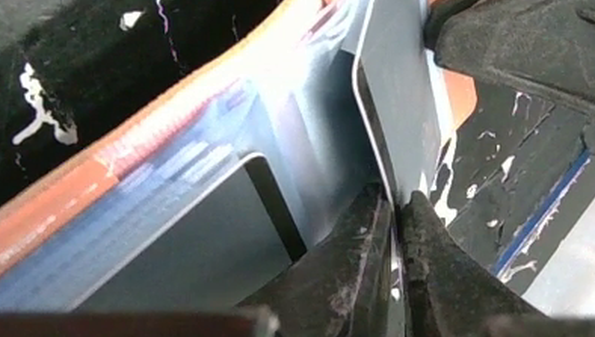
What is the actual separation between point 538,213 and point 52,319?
308mm

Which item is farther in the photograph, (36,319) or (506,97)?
(506,97)

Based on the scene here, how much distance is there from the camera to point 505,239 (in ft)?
0.970

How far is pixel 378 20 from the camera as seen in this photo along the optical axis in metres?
0.134

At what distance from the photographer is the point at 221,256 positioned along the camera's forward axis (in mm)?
128

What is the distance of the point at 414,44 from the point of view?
0.153 metres

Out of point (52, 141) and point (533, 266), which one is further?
point (533, 266)

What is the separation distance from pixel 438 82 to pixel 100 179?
4.00 inches

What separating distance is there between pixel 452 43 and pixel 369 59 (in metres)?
0.027

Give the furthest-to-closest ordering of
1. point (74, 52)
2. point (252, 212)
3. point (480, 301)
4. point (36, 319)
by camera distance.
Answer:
1. point (252, 212)
2. point (74, 52)
3. point (480, 301)
4. point (36, 319)

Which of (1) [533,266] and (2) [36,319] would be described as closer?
(2) [36,319]

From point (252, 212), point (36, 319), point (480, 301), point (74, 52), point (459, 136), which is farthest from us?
point (459, 136)

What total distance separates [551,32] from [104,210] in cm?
10.4

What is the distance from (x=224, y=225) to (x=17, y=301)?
1.47 inches

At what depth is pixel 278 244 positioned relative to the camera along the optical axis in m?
0.138

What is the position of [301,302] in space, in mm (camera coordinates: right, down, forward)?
(1, 17, 84)

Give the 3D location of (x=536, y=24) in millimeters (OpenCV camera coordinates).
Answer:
(55, -33, 144)

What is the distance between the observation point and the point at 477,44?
0.147 meters

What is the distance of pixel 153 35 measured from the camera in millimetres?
113

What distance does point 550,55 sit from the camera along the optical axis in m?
0.148

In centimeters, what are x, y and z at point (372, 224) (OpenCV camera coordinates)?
(1.4, 1.0, 11.7)

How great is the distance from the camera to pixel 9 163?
0.106m
